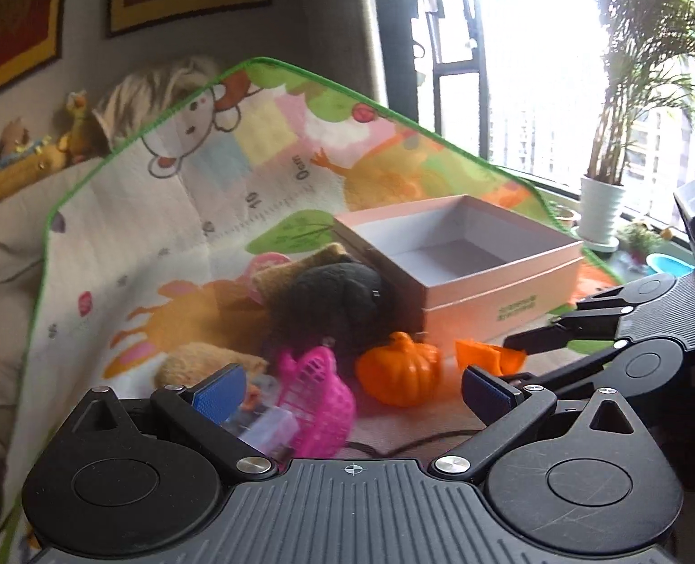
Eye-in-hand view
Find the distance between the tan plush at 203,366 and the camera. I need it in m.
0.223 meters

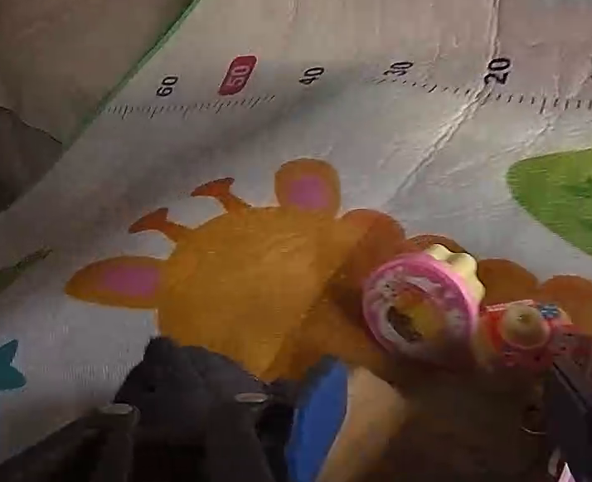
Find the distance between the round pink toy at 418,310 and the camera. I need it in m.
0.276 meters

